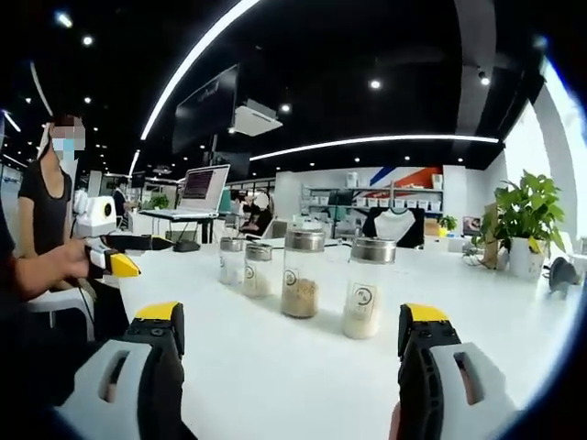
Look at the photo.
How much distance separates the camera from the laptop near (200, 191)?
1. 0.473 m
2. 0.890 m
2
Find the difference in distance from the camera, the spot at pixel (243, 82) versus the spot at pixel (227, 364).
1. 2.386 m
2. 4.334 m
1
What's the difference between how far the spot at pixel (436, 143) is and how far the spot at pixel (412, 242) is from the camera?
1. 2.480 m
2. 5.318 m
1
Need depth of the spot at pixel (432, 297) from the camera.
1. 0.189 m
2. 0.283 m
2
Tell which is farther away: the spot at pixel (332, 345) or the spot at pixel (139, 128).
1. the spot at pixel (332, 345)
2. the spot at pixel (139, 128)
2
Give an estimate of the distance between the spot at pixel (332, 345) and the laptop near (200, 191).
1. 3.542 m
2. 0.915 m
3. 2.256 m
4. 1.437 m
2
how far away is the spot at pixel (436, 143) from the spot at pixel (227, 364)
1. 3.033 m
2. 1.753 m
3. 5.248 m
4. 1.013 m
3
